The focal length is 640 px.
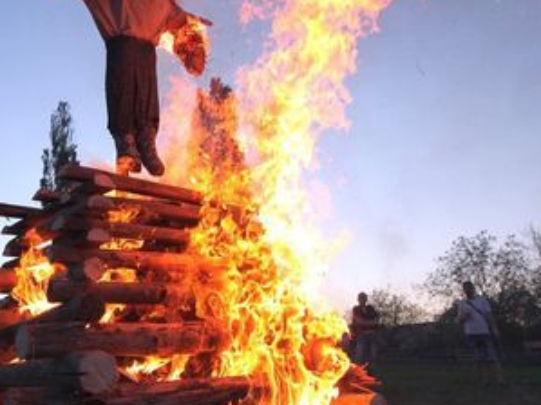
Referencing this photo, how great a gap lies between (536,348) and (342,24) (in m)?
27.9

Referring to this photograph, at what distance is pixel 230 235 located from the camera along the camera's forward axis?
6549mm

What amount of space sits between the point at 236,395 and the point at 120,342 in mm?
1107

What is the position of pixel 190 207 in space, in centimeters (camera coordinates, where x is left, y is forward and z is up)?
(81, 635, -5)

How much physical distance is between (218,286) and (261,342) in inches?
26.6

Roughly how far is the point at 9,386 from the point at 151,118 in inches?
114

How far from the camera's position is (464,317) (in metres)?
14.8

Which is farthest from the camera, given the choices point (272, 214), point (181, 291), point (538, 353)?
point (538, 353)

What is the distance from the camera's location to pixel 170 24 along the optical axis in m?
6.76

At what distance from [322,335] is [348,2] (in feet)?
11.9

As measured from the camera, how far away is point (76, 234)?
539 centimetres

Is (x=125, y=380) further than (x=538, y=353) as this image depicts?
No

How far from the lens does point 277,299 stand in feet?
20.9

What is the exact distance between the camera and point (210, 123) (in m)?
7.20

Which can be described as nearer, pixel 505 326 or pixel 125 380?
pixel 125 380

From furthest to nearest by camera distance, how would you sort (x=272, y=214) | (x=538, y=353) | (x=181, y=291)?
(x=538, y=353) > (x=272, y=214) > (x=181, y=291)

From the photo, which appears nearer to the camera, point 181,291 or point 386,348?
point 181,291

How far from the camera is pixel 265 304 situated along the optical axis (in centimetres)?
627

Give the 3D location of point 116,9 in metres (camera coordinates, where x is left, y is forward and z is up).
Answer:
(1.51, 6.16, 1.89)

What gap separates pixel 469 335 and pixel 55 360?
38.8ft

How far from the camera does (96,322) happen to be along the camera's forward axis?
16.5 ft

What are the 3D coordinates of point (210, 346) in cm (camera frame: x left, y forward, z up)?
(56, 585, -132)

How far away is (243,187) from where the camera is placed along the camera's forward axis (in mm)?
6898
